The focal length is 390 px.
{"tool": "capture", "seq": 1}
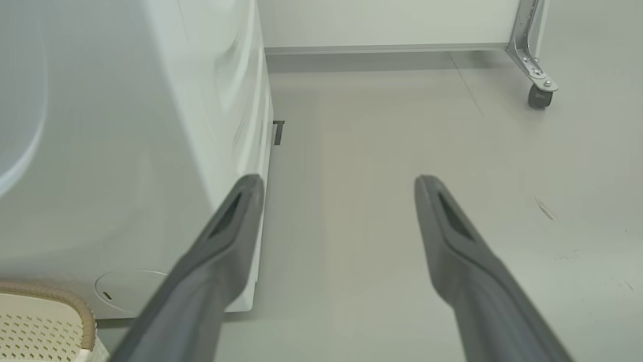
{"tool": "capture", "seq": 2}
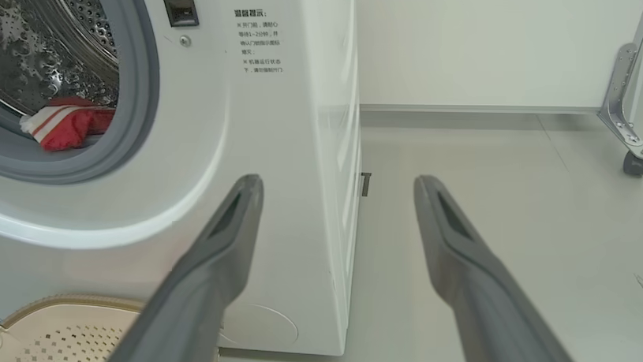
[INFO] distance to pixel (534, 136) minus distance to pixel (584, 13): 7.1 inches
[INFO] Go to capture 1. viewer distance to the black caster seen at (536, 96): 30.4 inches
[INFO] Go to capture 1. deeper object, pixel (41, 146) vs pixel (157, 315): pixel (41, 146)
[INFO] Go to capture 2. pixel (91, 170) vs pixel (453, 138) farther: pixel (453, 138)
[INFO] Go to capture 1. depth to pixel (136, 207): 12.5 inches
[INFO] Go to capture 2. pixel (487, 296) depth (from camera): 2.8 inches
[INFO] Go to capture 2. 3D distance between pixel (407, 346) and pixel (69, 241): 16.5 inches
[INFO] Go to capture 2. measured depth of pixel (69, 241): 16.2 inches
